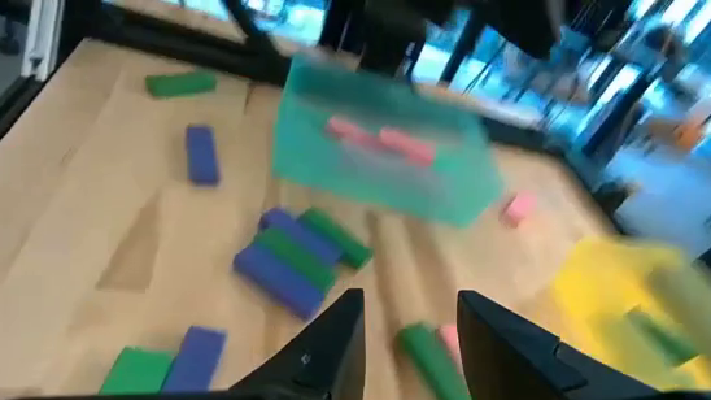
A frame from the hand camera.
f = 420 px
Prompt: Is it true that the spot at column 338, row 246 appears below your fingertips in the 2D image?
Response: No.

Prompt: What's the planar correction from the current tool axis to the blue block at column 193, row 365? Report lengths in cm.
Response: The alignment correction needed for the blue block at column 193, row 365 in the gripper frame is 12.6 cm to the left and 11.1 cm down.

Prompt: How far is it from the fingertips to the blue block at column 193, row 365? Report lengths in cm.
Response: Approximately 20.5 cm.

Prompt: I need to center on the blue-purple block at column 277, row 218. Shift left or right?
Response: My answer: left.

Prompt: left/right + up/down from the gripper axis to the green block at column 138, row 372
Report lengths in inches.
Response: The in-plane displacement from the gripper axis to the green block at column 138, row 372 amounts to 6.0 in to the left and 4.1 in down.

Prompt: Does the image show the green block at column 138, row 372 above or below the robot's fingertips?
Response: In the image, the green block at column 138, row 372 is below the robot's fingertips.

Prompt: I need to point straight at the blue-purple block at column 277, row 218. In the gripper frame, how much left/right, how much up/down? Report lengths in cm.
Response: Move 10.3 cm to the left and 6.3 cm down.

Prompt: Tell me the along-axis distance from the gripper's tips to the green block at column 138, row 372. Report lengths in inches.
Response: Still 4.1 in.

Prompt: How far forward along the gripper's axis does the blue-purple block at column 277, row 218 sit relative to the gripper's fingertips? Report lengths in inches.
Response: Around 10.1 in forward.

